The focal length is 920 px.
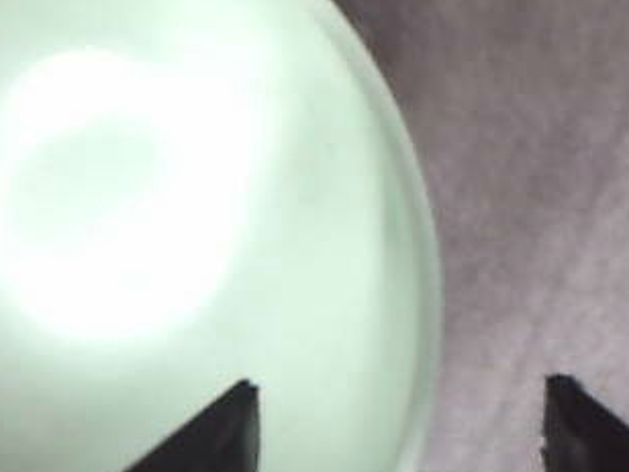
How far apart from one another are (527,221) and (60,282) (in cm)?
9.5

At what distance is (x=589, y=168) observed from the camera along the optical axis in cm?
17.2

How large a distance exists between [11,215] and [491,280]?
0.321 feet

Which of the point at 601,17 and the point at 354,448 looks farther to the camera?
the point at 601,17

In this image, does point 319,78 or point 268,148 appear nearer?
point 319,78

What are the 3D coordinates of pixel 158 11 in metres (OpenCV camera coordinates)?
(-0.029, -0.043, 0.176)

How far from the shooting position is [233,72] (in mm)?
177

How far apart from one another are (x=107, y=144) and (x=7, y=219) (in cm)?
2.6

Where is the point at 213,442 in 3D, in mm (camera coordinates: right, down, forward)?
(-11, 23, 107)

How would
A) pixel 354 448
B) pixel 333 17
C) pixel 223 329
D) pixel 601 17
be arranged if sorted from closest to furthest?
pixel 333 17
pixel 354 448
pixel 601 17
pixel 223 329

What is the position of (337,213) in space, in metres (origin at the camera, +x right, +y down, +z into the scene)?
(0.004, -0.004, 0.166)

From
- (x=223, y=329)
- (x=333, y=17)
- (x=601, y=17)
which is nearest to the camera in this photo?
(x=333, y=17)

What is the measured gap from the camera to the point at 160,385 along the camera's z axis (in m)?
0.193

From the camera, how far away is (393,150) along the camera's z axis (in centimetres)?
12.4

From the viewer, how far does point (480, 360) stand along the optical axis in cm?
18.1

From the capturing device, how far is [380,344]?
5.72 inches

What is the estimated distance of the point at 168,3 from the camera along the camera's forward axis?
170 millimetres

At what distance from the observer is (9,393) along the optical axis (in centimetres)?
20.0

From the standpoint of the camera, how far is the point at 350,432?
0.148 m

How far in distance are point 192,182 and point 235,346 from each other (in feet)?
0.110

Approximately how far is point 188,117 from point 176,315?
40 mm

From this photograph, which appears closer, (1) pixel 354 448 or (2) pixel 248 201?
(1) pixel 354 448

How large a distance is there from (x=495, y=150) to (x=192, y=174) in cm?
6.0
